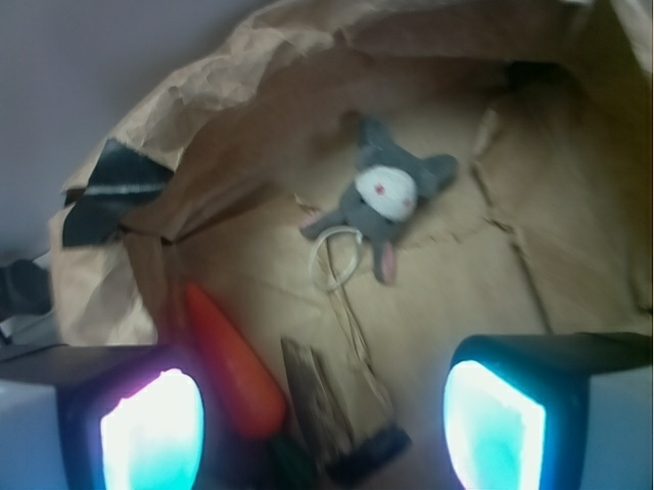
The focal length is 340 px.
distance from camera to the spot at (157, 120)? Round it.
11cm
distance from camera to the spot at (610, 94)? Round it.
15cm
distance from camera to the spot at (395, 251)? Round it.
20cm
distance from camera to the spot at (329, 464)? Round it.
18cm
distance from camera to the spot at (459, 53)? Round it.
16cm
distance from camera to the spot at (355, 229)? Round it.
18cm
